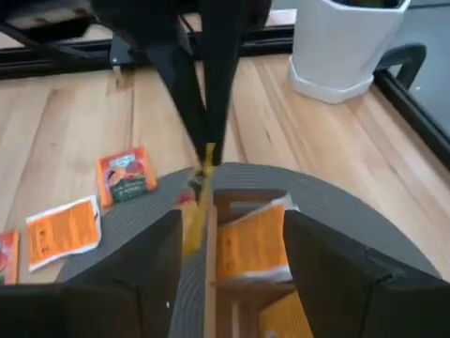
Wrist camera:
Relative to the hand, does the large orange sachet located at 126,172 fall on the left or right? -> left
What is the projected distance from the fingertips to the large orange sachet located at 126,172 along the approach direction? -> 25.1 cm
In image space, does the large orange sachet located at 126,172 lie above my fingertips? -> yes
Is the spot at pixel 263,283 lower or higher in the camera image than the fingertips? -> lower
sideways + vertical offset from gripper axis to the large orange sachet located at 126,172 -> left by 11.1 cm, down by 7.6 cm
